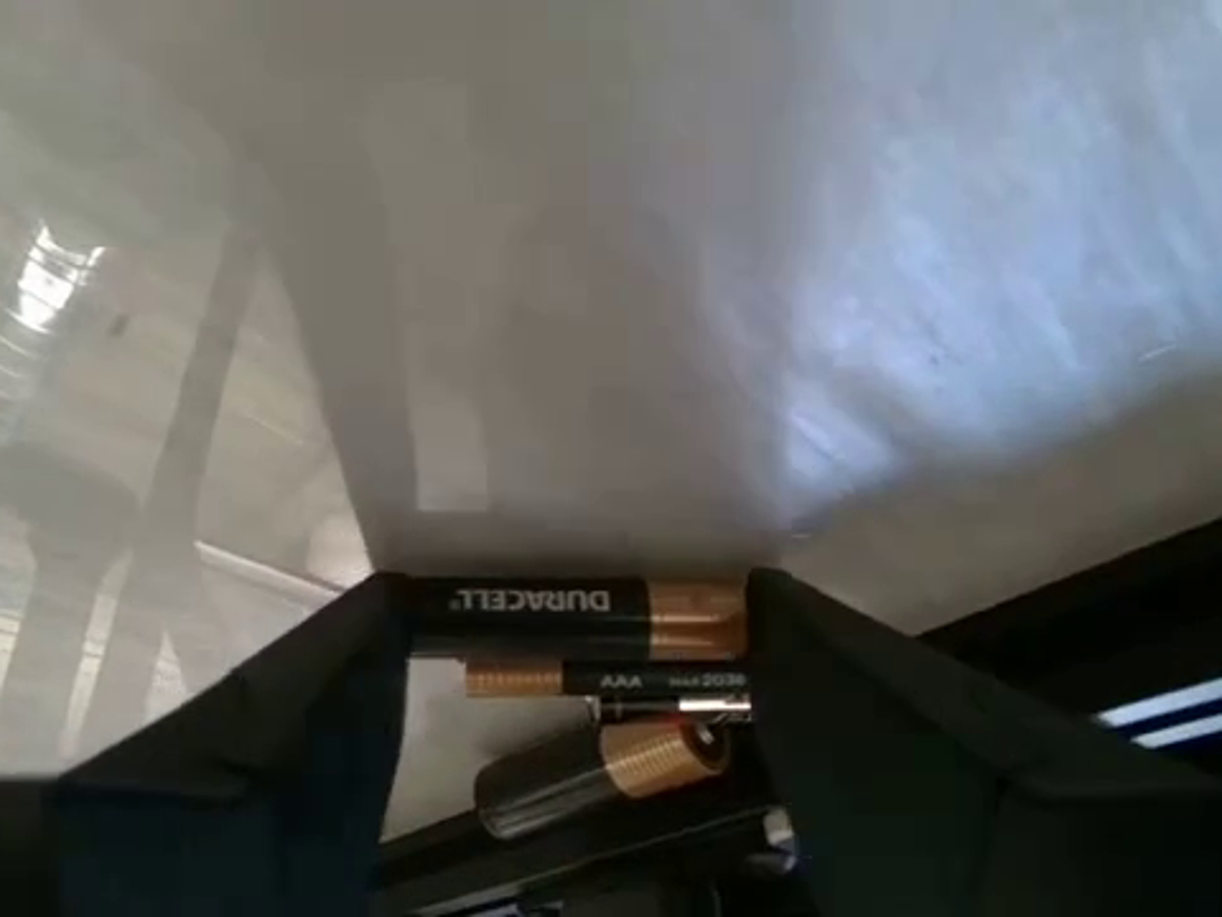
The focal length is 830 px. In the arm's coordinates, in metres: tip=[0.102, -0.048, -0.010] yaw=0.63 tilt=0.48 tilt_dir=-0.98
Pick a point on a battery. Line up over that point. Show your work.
Battery: at (568, 604)
Where the gripper would land: (578, 596)
Error right in the image ≈ -0.002 m
Error up in the image ≈ 0.001 m
Image right, in the arm's axes = (cos(yaw), sin(yaw)) = (cos(0.63), sin(0.63)) = (0.808, 0.589)
Image up, in the arm's axes = (-sin(yaw), cos(yaw)) = (-0.589, 0.808)
Move = error right * image right + error up * image up = -0.002 * (0.808, 0.589) + 0.001 * (-0.589, 0.808) = (-0.002, 0.000) m
Goal = tip + move = (0.102, -0.048) + (-0.002, 0.000) = (0.100, -0.048) m
Distance to move = sqrt((-0.002)^2 + 0.000^2) = 0.002 m
Lined up before moving (within 0.02 m)? 0.002 < 0.02, so yes
